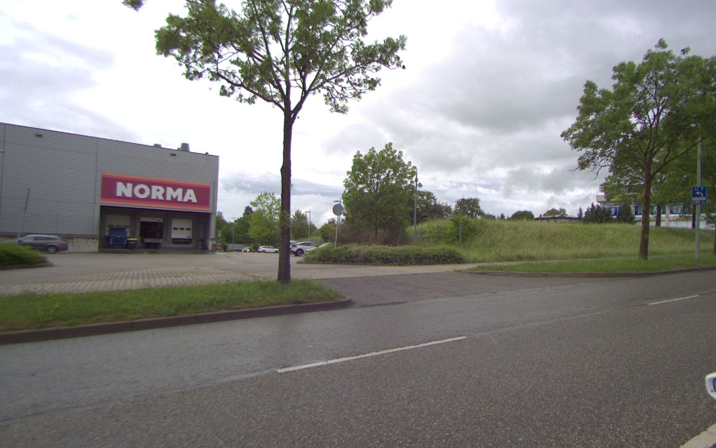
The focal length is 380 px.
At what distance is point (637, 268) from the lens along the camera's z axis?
15.7m

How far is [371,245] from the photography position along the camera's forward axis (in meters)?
17.3

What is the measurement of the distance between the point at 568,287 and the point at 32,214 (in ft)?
167

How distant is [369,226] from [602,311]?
54.5ft

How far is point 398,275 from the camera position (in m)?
12.0

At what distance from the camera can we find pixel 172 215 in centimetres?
5357

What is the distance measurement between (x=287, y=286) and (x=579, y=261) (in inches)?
513

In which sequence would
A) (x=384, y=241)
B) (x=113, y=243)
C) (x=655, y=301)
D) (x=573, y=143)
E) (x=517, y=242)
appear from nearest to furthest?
(x=655, y=301) → (x=384, y=241) → (x=573, y=143) → (x=517, y=242) → (x=113, y=243)

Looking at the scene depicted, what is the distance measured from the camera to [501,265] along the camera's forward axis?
14318 mm

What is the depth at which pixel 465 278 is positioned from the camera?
12.1 m

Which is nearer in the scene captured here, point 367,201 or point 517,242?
point 367,201

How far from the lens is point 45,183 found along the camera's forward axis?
41303 mm

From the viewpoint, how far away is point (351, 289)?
9.74 m

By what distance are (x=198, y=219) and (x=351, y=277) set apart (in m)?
49.4

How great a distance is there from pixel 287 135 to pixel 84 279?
21.9ft

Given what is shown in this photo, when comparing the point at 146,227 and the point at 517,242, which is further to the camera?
the point at 146,227

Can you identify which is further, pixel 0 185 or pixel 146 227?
pixel 146 227

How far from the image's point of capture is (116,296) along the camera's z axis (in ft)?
24.0

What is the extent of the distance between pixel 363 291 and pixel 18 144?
48.2 metres

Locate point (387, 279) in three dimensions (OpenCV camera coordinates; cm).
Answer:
(88, 160, 1121)

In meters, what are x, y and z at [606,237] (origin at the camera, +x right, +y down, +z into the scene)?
(20.64, 1.08, 31.18)

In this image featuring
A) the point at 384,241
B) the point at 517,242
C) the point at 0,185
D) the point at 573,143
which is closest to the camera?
the point at 384,241

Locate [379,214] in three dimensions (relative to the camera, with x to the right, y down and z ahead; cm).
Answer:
(135, -58, 2418)
